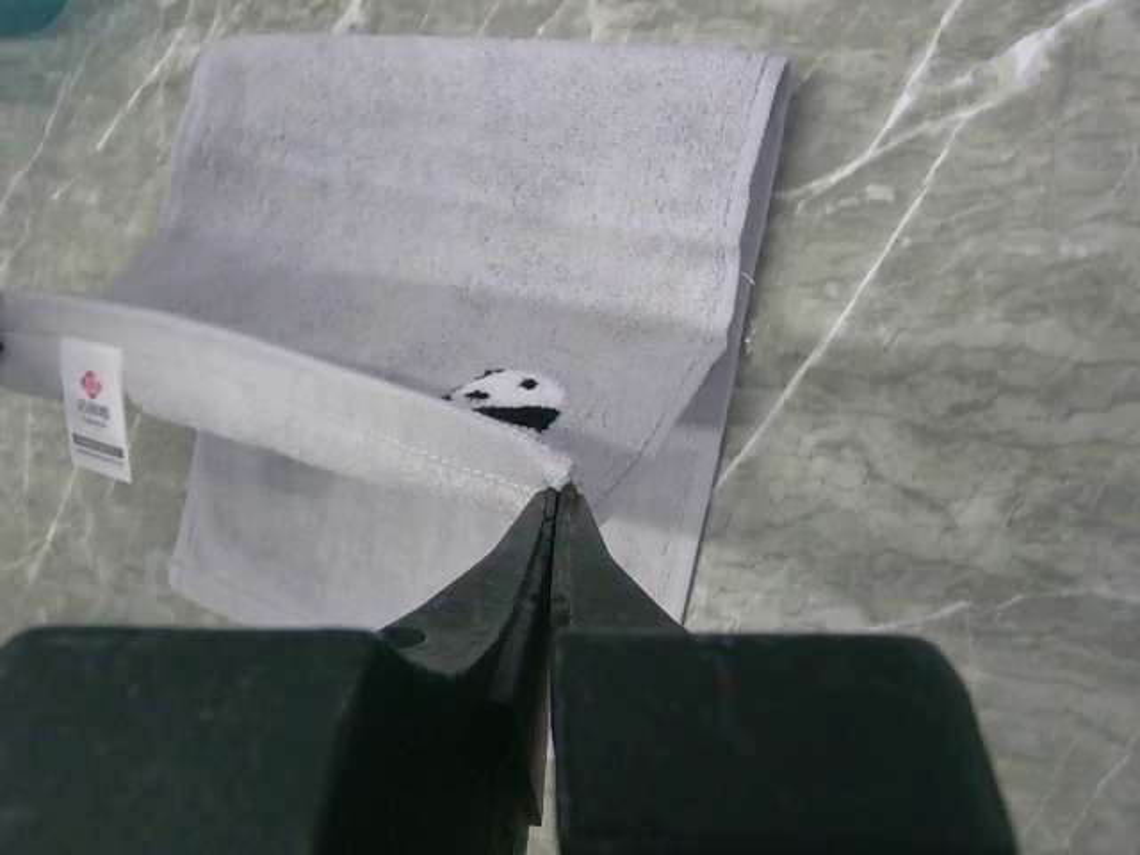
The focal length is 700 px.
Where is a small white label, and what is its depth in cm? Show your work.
Position in the image: (89, 366)
Endpoints: (90, 342), (99, 472)
Span in pixels = sqrt((99 - 90)**2 + (472 - 342)**2) = 130 px
True span ~ 4.8 cm
Depth = focal length * true span / span in pixels = 700 * 4.8 / 130 = 25.8 cm
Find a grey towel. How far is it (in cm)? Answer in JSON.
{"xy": [437, 289], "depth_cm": 27.3}
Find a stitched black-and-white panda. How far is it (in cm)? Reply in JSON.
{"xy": [524, 399], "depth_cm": 22.4}
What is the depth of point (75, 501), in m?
0.381
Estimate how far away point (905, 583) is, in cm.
22.4
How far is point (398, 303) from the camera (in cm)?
27.4
